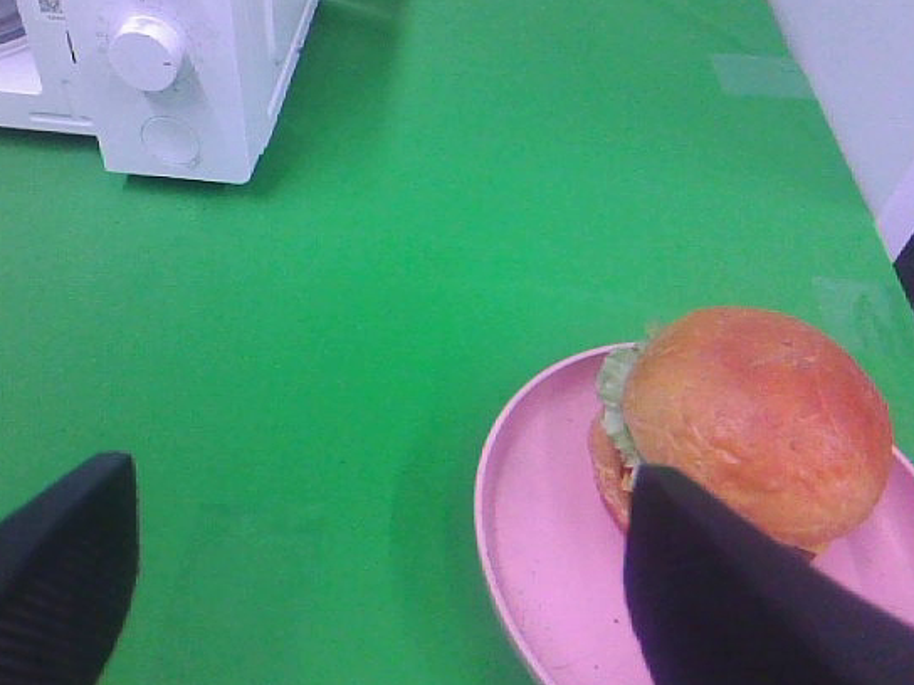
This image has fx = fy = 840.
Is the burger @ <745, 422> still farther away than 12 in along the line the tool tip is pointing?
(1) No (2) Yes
1
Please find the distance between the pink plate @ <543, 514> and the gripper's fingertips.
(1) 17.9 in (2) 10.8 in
2
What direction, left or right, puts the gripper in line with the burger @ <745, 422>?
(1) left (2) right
2
